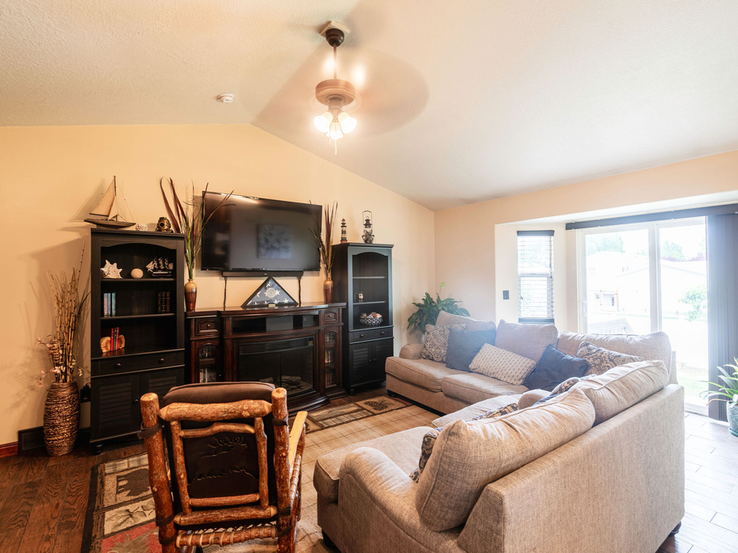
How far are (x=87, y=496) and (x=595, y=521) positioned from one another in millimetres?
2838

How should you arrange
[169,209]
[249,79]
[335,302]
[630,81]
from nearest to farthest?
[630,81] → [249,79] → [169,209] → [335,302]

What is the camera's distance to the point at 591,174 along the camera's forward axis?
3751 mm

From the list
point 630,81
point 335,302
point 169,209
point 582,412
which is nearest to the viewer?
point 582,412

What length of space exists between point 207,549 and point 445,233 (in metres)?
4.51

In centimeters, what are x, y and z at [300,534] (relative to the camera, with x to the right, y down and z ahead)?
(-37, 139, 196)

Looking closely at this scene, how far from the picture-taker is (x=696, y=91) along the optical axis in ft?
8.05

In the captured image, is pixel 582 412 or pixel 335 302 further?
pixel 335 302

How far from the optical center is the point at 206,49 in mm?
2437

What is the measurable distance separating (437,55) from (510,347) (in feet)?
8.37

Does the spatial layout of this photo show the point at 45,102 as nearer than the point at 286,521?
No

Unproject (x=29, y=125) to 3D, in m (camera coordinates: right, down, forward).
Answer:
(-2.82, -1.25, 2.94)

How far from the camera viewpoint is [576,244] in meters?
4.69

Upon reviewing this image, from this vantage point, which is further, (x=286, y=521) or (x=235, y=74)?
(x=235, y=74)

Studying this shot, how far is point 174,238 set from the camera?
3155 mm

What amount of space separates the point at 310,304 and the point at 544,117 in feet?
9.71

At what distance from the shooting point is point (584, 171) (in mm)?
3713

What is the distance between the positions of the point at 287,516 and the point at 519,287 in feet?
13.9

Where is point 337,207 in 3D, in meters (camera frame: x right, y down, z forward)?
(-0.41, -0.88, 4.65)

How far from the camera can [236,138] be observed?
12.9 ft

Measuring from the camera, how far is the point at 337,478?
169cm

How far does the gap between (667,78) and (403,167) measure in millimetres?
2459

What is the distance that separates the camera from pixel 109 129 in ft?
10.7
